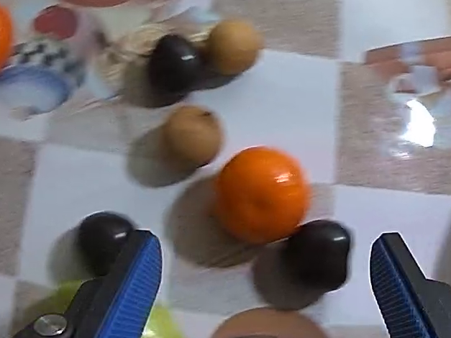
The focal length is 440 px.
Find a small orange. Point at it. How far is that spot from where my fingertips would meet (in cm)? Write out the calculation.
Where the fingertips would meet: at (260, 237), depth ≈ 13.1 cm
Small orange: at (260, 188), depth ≈ 15.8 cm
Ahead = object depth - fingertip depth = 15.8 - 13.1 = 2.7 cm
Right of the fingertips ≈ 0.0 cm
Down from the fingertips ≈ -1.1 cm
Distance = √(ahead² + right² + down²) = √(2.7² + 0.0² + (-1.1)²) = 2.9 cm
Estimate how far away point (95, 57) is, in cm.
20.1
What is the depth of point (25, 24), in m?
0.202
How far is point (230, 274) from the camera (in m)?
0.175
